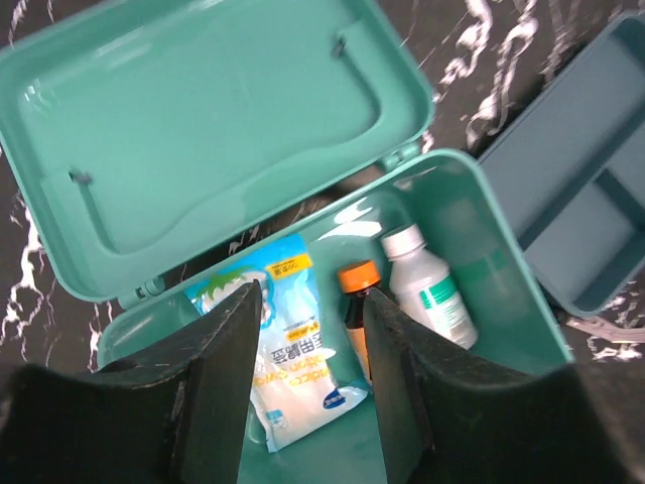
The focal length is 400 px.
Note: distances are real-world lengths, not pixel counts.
- distance between the point at (204, 363) and the point at (264, 144): 17.2 cm
- the point at (204, 363) distance from lens: 8.0 cm
- depth at the point at (181, 339): 9.2 cm
- greater camera distance (the point at (220, 323), the point at (262, 370)): the point at (262, 370)
- distance between the point at (220, 323) and the point at (262, 370): 19.4 cm
- sensor-to-point at (241, 341) distance: 11.7 cm
